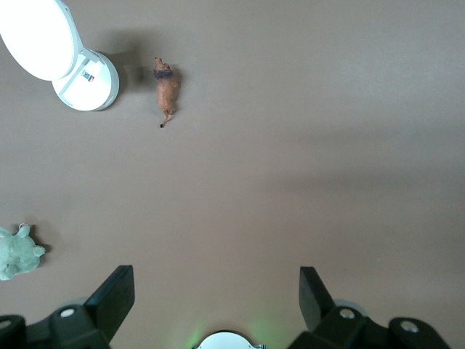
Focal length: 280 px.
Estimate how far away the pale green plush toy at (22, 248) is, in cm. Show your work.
True size ≈ 10.7 cm
Edges: (22, 224), (22, 272)
Size in the image = 272 - 224 = 48 px
Depth = focal length · true size / size in the image = 280 · 10.7 / 48 = 62.4 cm
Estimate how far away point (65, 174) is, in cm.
61.8
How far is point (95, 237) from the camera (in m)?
0.66
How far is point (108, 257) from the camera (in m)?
0.67
